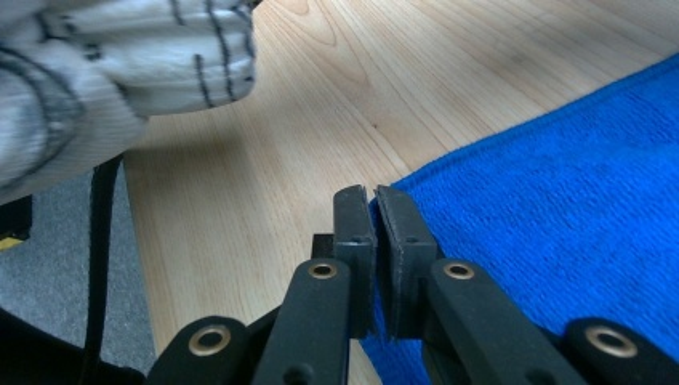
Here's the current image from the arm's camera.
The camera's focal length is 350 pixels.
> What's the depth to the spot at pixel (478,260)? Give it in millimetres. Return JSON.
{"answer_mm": 125}
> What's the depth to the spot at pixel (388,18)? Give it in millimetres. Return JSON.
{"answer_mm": 206}
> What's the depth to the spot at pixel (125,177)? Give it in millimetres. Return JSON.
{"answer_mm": 171}
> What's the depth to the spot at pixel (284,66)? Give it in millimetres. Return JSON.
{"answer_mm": 197}
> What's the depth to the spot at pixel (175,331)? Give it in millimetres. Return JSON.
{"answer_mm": 128}
